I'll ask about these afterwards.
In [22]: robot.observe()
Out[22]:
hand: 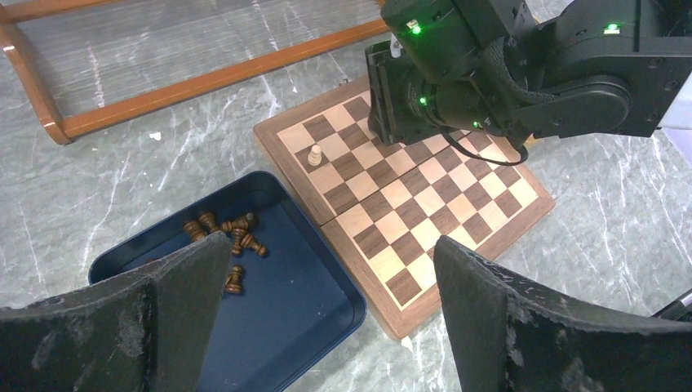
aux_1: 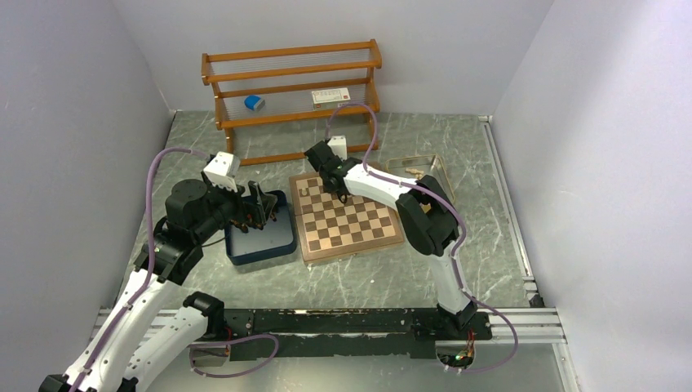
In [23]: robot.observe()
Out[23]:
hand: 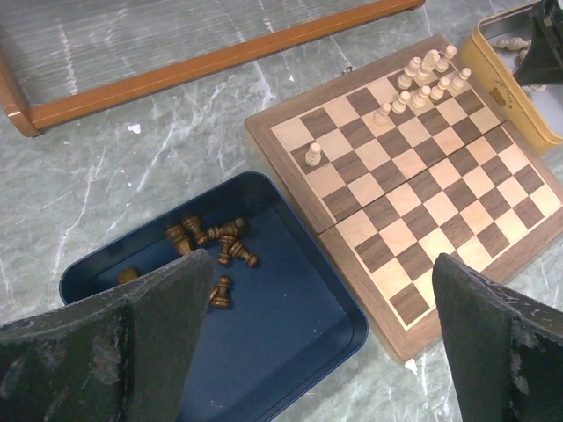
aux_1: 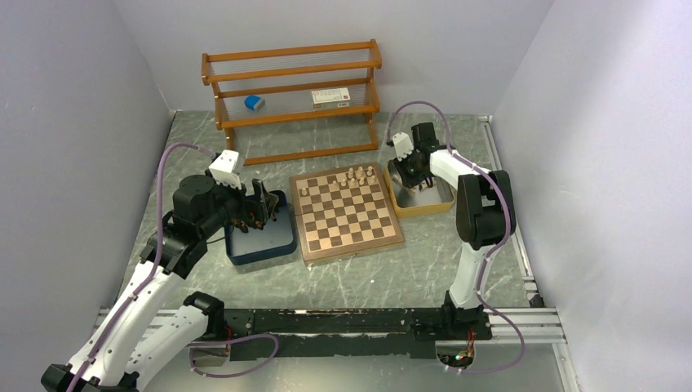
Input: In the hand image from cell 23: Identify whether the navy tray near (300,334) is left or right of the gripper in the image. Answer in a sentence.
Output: To center on the navy tray near (300,334), the arm must translate left.
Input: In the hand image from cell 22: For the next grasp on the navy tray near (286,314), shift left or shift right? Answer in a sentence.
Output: The navy tray near (286,314) lies to the gripper's left.
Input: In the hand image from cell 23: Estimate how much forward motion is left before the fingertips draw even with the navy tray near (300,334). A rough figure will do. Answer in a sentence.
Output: The approach-axis offset between the TCP and the navy tray near (300,334) is 6 centimetres.
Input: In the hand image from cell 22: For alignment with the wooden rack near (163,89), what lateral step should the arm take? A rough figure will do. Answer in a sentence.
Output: The TCP must translate sideways to align with the wooden rack near (163,89), by 21 centimetres to the left.
